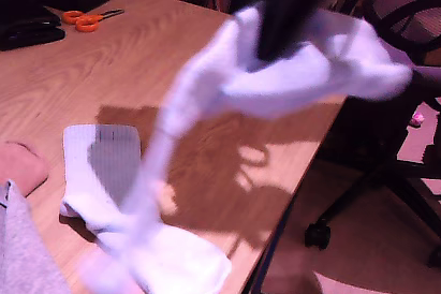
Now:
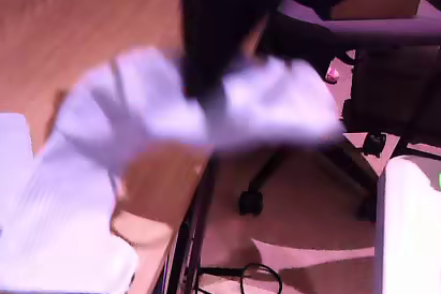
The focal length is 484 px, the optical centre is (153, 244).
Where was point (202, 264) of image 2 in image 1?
[262, 290]
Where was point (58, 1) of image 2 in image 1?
[169, 28]
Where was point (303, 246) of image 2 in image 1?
[367, 286]
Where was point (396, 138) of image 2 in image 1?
out of view
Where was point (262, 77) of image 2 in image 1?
moved
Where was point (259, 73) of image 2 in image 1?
moved
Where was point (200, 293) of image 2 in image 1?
out of view
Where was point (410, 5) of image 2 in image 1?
out of view
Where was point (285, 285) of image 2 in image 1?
out of view
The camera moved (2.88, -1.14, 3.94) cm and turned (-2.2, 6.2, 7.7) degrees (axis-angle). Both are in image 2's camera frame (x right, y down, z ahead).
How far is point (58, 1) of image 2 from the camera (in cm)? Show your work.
Match in image 1: (169, 28)
Lens distortion: small
Without the rotation = (169, 28) rotated by (2.2, -6.2, -7.7) degrees = (85, 7)
Parallax in x = 85 − 58 = 27 px
Pixels from centre = 85 − 153 = -68 px
Depth = (focal length × move right − pixels from centre × move ahead) / parallax = (484 × 2.88 − (-68) × 3.94) / 27 = (1393.92 − (-267.92)) / 27 = 1661.84 / 27 = 61.5 cm
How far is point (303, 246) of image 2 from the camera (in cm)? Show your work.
Match in image 1: (367, 286)
Lens distortion: small
Without the rotation = (367, 286) rotated by (2.2, -6.2, -7.7) degrees = (309, 242)
Parallax in x = 309 − 303 = 6 px, too small to triangulate
Estimated depth ≈ 141.8 cm
